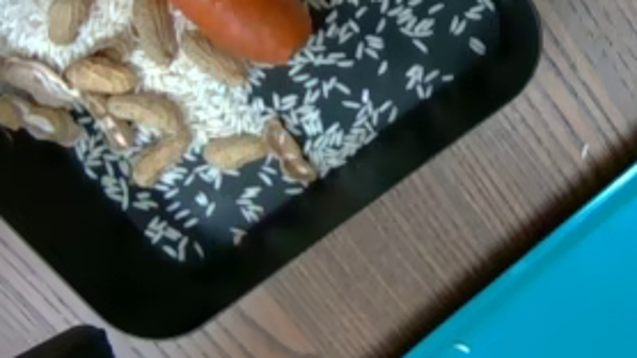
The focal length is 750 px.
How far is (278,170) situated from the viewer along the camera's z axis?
0.988 feet

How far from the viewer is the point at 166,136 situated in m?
0.298

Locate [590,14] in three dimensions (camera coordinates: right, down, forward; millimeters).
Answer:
(102, -62, 265)

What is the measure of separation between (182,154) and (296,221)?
50 millimetres

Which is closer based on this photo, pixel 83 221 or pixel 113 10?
pixel 113 10

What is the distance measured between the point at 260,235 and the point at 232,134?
0.141ft

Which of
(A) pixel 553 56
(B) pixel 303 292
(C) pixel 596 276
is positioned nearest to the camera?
(A) pixel 553 56

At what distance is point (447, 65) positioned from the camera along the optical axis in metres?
0.277

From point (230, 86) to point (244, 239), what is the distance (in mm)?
64

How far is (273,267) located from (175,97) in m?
0.074

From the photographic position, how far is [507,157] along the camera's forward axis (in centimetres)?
28.9

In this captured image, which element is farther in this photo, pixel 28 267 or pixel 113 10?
pixel 28 267

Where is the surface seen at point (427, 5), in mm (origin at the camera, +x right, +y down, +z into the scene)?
(40, -64, 270)

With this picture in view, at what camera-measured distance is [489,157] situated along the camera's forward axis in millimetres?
290

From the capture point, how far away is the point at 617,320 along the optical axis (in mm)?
303

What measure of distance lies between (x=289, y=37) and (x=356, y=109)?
0.043 m

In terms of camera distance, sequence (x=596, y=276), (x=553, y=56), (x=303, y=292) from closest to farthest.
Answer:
(x=553, y=56) < (x=596, y=276) < (x=303, y=292)

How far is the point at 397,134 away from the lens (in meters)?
0.287

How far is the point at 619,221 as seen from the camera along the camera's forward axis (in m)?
0.288

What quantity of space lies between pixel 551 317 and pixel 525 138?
0.079 m

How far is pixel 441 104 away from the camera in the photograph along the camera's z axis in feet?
0.919

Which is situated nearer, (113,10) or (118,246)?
(113,10)

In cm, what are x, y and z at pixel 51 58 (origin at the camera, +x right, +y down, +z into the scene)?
(-9.5, -4.5, 29.2)
